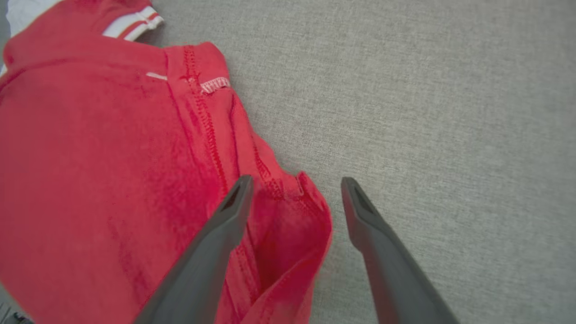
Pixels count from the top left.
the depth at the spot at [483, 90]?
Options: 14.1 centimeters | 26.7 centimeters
14.1 centimeters
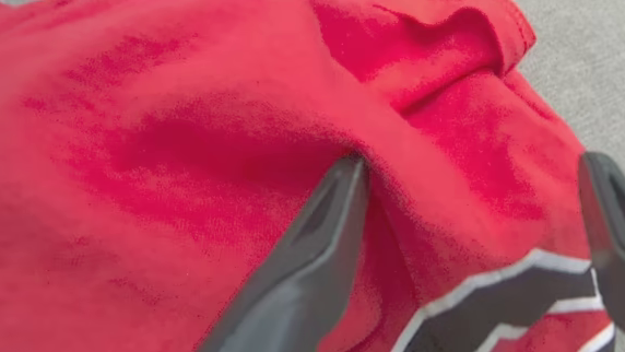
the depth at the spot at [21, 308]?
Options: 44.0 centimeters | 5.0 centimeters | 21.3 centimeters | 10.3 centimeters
10.3 centimeters
